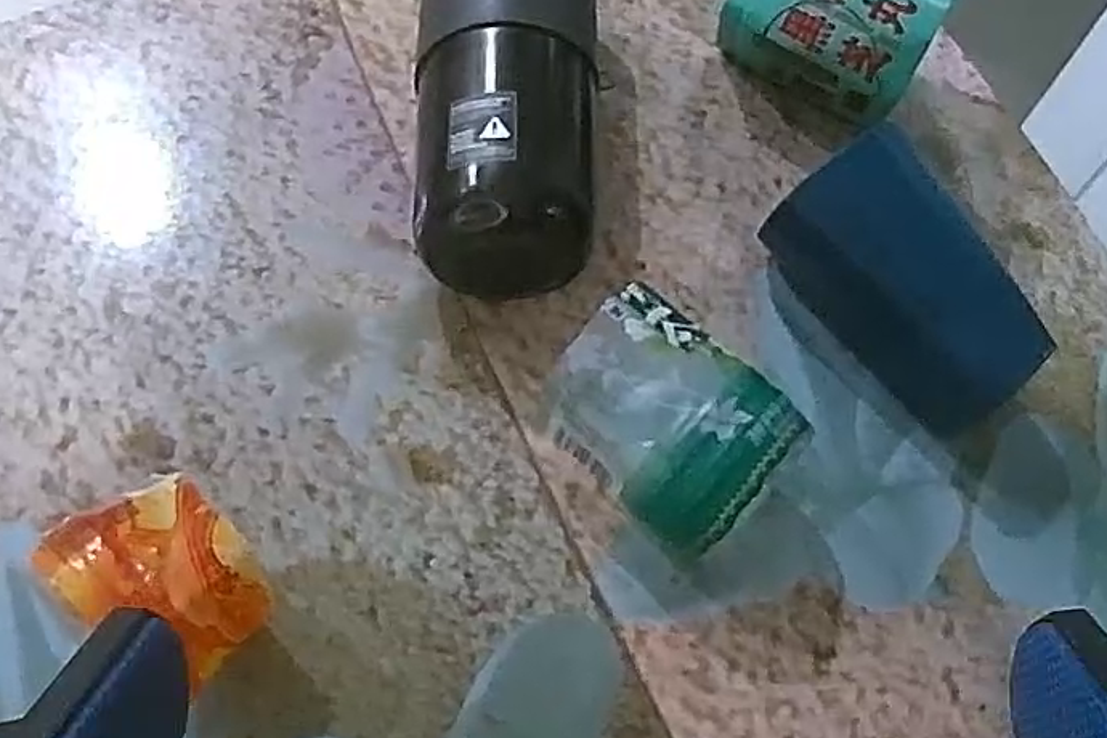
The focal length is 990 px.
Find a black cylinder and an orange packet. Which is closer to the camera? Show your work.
Black cylinder: pixel (506, 63), depth ≈ 35.4 cm
Orange packet: pixel (158, 547), depth ≈ 25.6 cm
Comparison: 25.6 < 35.4
Closer to the camera: orange packet
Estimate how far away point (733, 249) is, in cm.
42.4
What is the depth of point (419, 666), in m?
0.312
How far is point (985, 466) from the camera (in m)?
0.397
